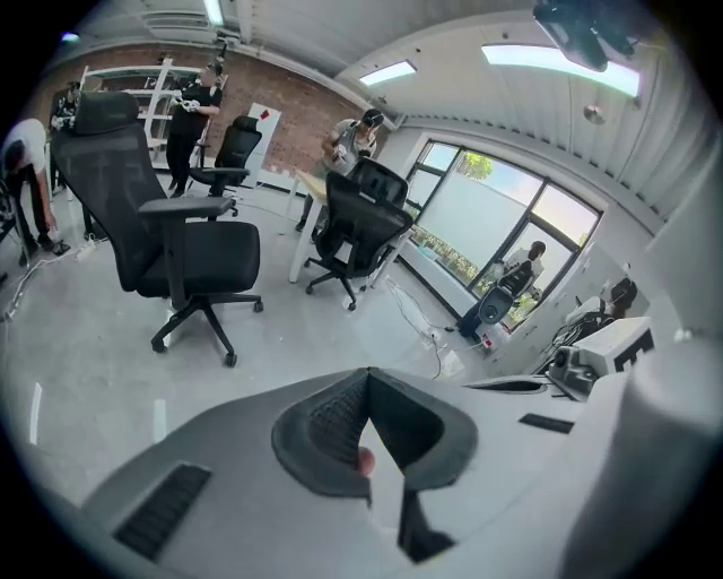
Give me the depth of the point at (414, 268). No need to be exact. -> Roughly 3.02 meters from the viewpoint.
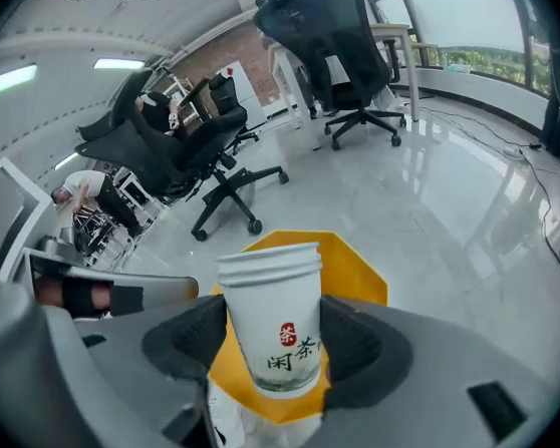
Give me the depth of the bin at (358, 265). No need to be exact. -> Roughly 0.16 meters from the viewpoint.
